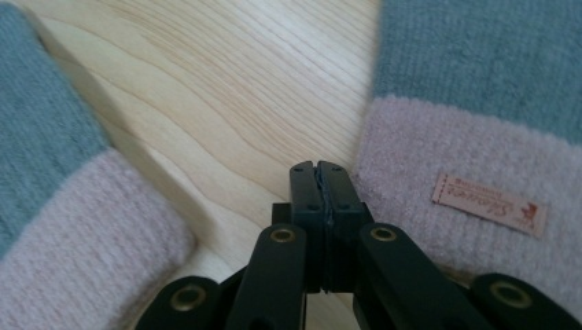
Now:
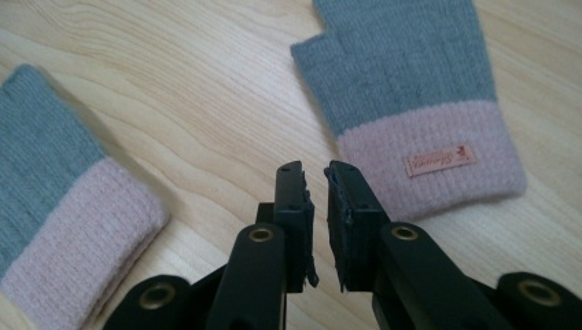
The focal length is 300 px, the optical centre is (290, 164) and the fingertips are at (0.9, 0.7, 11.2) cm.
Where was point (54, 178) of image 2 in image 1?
[35, 172]
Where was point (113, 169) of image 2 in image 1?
[117, 170]
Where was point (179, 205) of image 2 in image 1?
[208, 226]
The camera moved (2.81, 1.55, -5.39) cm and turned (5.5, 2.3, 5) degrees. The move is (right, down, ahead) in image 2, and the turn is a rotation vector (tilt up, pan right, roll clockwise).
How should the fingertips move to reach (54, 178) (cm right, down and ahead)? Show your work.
Match in image 1: (35, 172)
Lens distortion: small
Without the rotation = (35, 172) rotated by (-5.5, -2.3, -5) degrees = (14, 226)
Shift in y = 226 - 178 = 48 px
Pixels from centre = 226 - 164 = 62 px
Depth = (focal length · move down - pixels from centre · move ahead) / shift = (300 · 1.55 - 62 · (-5.39)) / 48 = (465 - (-334.18)) / 48 = 799.18 / 48 = 16.6 cm
Right of the camera ≈ -13.3 cm
Down from the camera ≈ 0.7 cm
From the fingertips = (right, down, depth) - fingertips = (-13.3, 0.7, 16.6) - (0.9, 0.7, 11.2) = (-14.2, 0.0, 5.4) cm
Between the fingers? no
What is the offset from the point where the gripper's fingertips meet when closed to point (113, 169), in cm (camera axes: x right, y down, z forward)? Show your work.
Match in image 1: (117, 170)
Lens distortion: small
Without the rotation = (117, 170) rotated by (-5.5, -2.3, -5) degrees = (101, 216)
Shift in y = 216 - 169 = 47 px
Pixels from centre = 216 - 164 = 52 px
Depth = (focal length · move down - pixels from centre · move ahead) / shift = (300 · 1.55 - 52 · (-5.39)) / 47 = (465 - (-280.28)) / 47 = 745.28 / 47 = 15.9 cm
Right of the camera = (x - centre x) · depth / focal length = (113 - 290) · 15.9 / 300 = -9.4 cm
Down from the camera = (y - centre y) · depth / focal length = (169 - 164) · 15.9 / 300 = 0.3 cm
From the fingertips = (right, down, depth) - fingertips = (-9.4, 0.3, 15.9) - (0.9, 0.7, 11.2) = (-10.3, -0.4, 4.7) cm
Between the fingers? no
